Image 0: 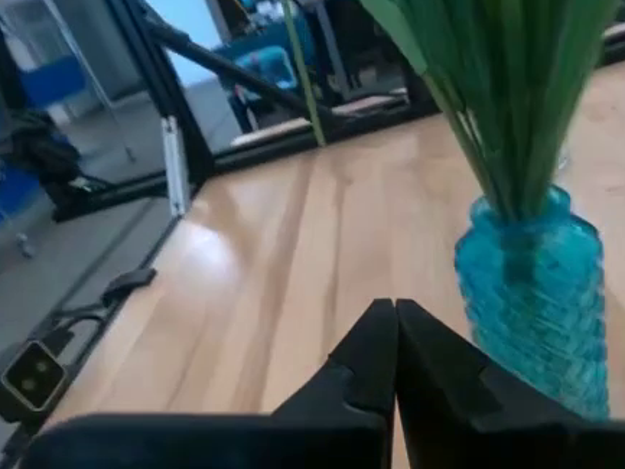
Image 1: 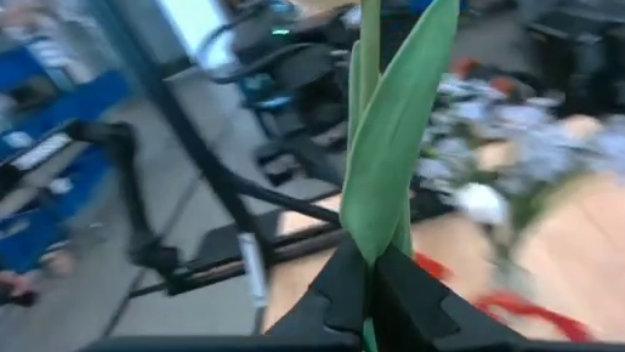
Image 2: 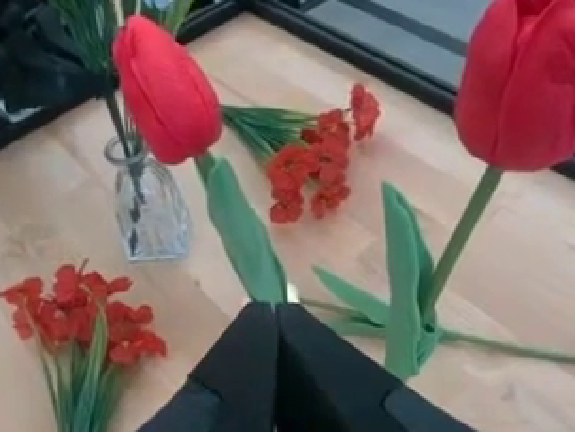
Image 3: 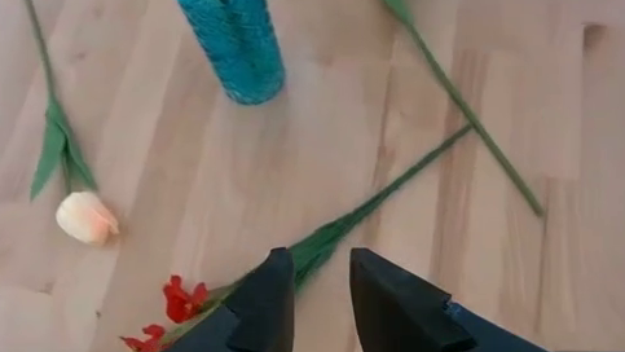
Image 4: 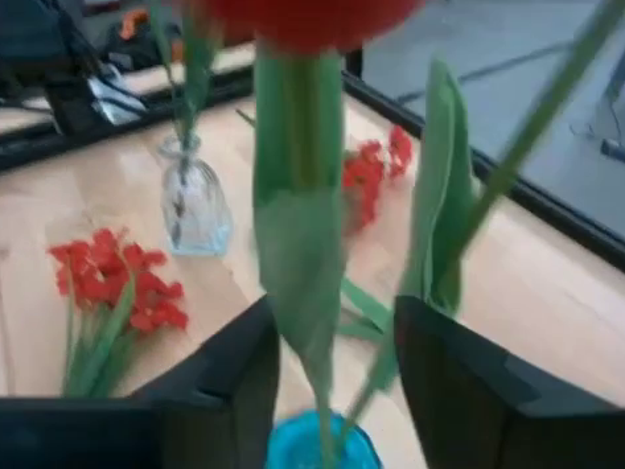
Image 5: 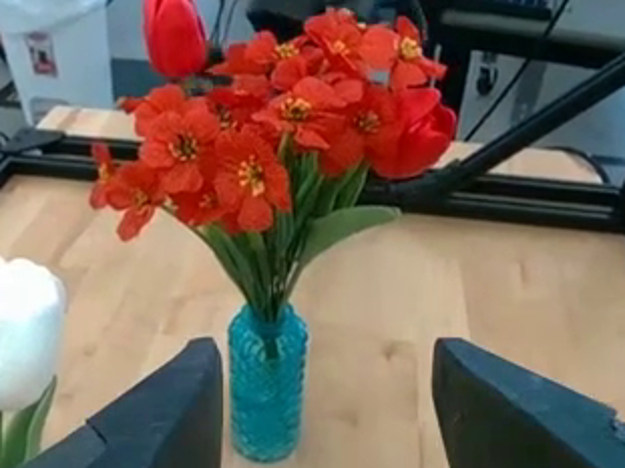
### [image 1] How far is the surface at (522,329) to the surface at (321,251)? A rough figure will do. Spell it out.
forty-three centimetres

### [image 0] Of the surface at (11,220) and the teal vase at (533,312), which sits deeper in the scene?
the surface at (11,220)

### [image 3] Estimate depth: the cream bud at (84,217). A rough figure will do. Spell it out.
thirty centimetres

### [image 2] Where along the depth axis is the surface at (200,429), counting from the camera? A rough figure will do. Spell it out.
six centimetres

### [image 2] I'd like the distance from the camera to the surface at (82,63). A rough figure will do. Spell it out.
forty-two centimetres

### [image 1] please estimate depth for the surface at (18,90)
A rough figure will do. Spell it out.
three hundred fifty centimetres

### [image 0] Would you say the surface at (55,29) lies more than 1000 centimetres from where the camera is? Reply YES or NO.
NO

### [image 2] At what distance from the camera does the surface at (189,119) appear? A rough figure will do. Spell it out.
eighteen centimetres

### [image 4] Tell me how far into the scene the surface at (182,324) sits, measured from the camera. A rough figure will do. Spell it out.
thirty-five centimetres

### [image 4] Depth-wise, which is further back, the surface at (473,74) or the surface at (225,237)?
the surface at (473,74)

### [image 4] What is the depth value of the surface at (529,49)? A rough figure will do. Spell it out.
two hundred ninety-one centimetres

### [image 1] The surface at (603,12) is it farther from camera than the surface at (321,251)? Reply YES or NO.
YES

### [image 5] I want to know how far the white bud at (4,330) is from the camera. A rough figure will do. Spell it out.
eighteen centimetres

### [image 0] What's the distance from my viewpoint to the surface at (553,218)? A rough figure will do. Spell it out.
sixteen centimetres

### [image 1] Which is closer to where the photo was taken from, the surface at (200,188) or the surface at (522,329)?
the surface at (522,329)

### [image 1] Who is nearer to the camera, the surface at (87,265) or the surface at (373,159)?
the surface at (373,159)

